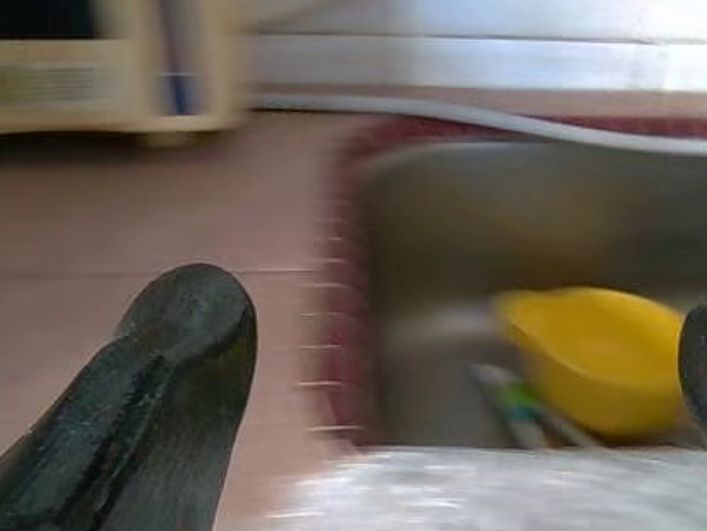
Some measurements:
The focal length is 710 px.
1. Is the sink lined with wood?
No, the sink basin looks like metal.
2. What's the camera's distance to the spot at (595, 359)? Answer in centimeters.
40.6
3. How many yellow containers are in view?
There is one yellow container in view.
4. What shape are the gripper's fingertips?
The gripper's fingertips are rounded.
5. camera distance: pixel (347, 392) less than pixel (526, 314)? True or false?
true
